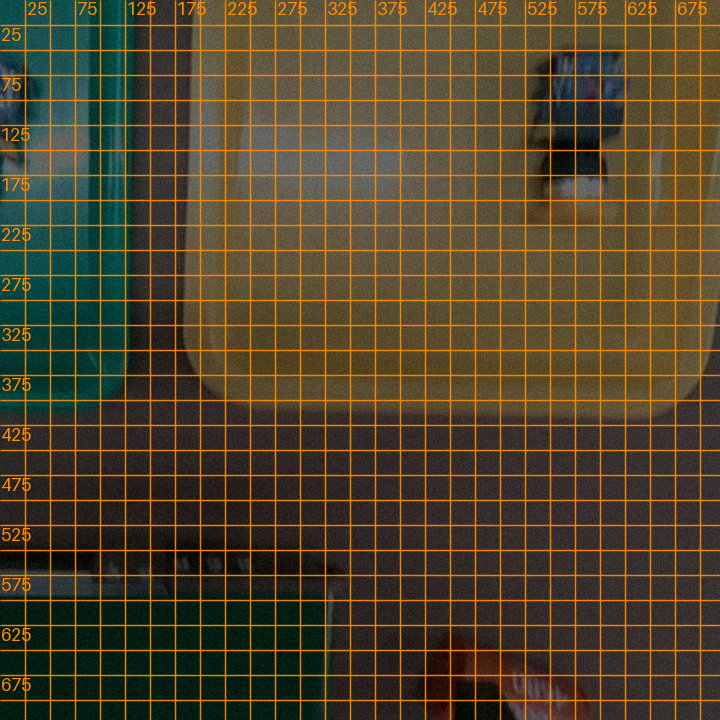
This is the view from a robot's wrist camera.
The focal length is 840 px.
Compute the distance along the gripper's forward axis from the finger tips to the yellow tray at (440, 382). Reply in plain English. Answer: Depth-wise, along the approach, the yellow tray at (440, 382) lies in front of the fingers by 25.7cm.
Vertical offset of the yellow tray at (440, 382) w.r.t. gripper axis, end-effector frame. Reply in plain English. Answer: For the arm to point straight at the yellow tray at (440, 382), its up/down shift in the gripper's own frame is 3.7cm up.
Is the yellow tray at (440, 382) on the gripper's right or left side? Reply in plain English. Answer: Compared with the jaws, the yellow tray at (440, 382) is off to the right.
